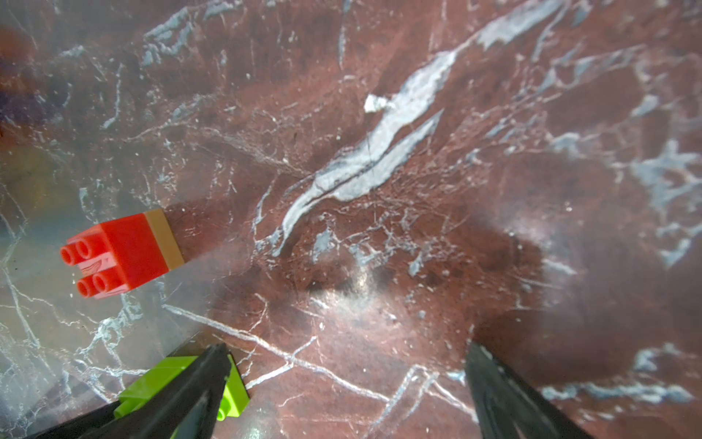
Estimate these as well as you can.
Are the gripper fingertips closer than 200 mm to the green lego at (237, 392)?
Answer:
Yes.
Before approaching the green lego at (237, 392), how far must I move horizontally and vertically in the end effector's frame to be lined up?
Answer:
65 mm left / 66 mm down.
